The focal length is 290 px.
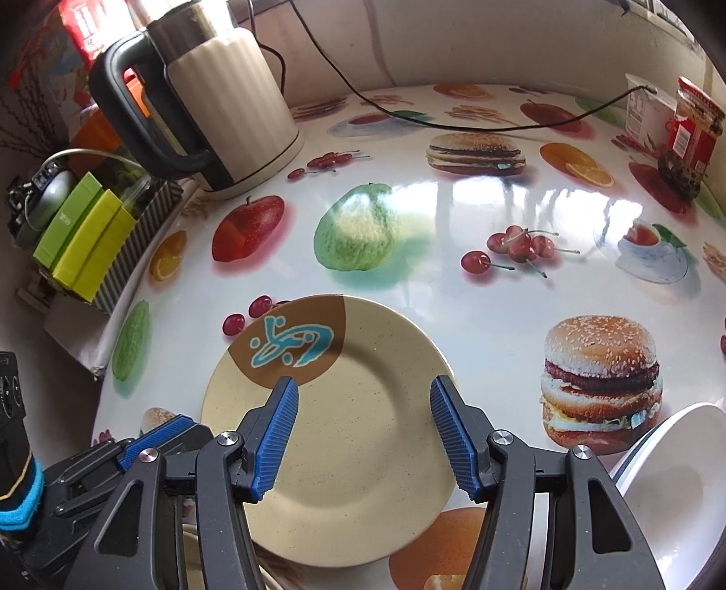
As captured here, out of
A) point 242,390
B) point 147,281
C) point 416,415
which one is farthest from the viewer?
point 147,281

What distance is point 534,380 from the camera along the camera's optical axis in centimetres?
12.6

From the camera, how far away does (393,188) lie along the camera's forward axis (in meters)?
0.224

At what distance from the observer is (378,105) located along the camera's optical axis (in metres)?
0.329

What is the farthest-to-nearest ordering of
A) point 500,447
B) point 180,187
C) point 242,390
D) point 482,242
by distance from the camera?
point 180,187 → point 482,242 → point 242,390 → point 500,447

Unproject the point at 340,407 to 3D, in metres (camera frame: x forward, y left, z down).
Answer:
(0.139, 0.012, 0.058)

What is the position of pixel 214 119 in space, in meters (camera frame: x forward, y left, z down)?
(0.211, 0.144, -0.173)

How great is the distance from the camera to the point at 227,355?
161 millimetres

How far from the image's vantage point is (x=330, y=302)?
0.161m

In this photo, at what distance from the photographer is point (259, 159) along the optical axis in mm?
268

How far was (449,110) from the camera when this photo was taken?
0.284 m

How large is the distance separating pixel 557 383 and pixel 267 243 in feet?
0.765

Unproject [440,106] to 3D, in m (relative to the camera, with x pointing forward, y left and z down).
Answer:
(0.293, -0.097, -0.239)

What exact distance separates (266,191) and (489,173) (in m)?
0.217

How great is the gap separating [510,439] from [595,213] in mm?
201

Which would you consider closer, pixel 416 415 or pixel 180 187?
pixel 416 415

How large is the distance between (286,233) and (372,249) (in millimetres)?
80

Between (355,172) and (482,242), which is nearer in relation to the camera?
(482,242)

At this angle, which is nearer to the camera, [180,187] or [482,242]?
[482,242]

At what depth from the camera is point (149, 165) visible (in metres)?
0.176

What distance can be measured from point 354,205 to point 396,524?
21.8cm

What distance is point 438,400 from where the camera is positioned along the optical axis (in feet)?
0.350

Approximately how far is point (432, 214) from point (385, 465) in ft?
0.549
